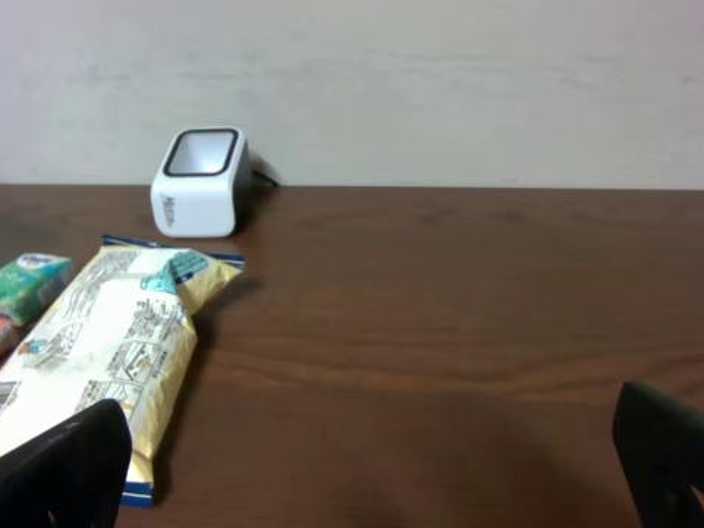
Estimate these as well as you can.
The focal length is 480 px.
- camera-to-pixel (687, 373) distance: 12.5in
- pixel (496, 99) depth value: 21.1in
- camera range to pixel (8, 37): 22.3in
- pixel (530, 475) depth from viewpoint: 10.2in
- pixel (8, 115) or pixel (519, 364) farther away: Pixel (8, 115)
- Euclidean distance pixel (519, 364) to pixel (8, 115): 27.0in
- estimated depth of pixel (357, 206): 22.1in
